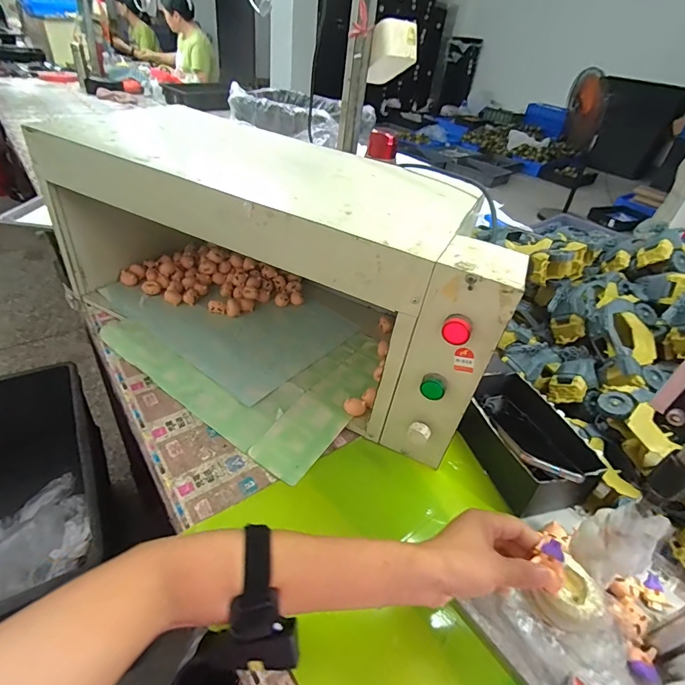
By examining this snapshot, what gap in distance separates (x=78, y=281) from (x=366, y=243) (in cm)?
57.3

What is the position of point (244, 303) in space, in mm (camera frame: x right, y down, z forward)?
(-177, -72, 733)

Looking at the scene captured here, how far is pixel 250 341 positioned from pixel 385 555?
0.43 metres

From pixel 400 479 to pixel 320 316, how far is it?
330 mm

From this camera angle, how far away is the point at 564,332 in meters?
0.68

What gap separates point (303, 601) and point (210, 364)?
1.255 ft

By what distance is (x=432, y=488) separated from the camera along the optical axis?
53.3 cm

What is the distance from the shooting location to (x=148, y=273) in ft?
2.53

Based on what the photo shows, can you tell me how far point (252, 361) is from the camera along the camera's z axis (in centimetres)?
63.5

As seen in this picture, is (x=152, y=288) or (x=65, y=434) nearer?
(x=152, y=288)

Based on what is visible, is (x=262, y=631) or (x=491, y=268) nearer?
(x=262, y=631)

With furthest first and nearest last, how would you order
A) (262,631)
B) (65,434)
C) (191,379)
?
(65,434) > (191,379) > (262,631)

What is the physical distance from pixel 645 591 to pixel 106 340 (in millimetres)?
775

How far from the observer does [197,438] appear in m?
0.53

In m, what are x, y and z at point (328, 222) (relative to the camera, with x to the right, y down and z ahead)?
(-0.015, -0.124, 0.421)

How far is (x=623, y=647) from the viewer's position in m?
0.39

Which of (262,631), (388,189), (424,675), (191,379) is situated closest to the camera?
(262,631)

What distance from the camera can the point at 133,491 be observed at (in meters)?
1.20

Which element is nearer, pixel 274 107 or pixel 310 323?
pixel 310 323

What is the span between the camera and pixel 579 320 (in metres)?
0.66

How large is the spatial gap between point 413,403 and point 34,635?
1.248 ft

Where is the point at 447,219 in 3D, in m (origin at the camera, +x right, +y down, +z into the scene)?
(0.121, -0.141, 0.468)

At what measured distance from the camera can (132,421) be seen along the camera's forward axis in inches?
21.67
